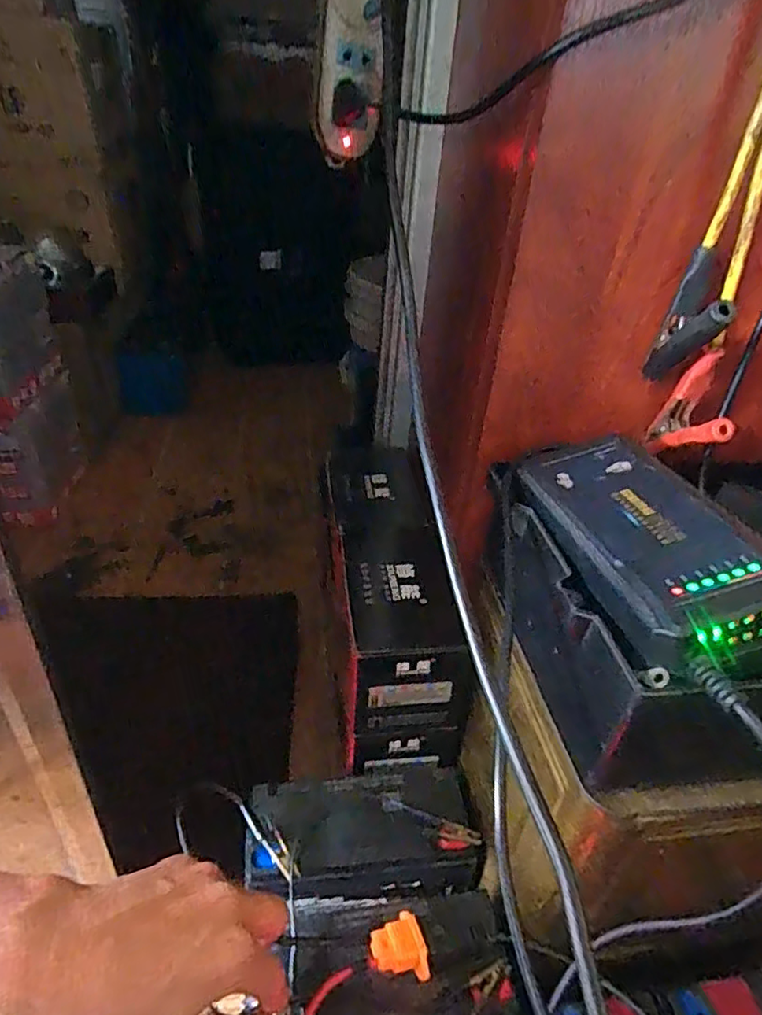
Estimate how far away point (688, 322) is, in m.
0.374
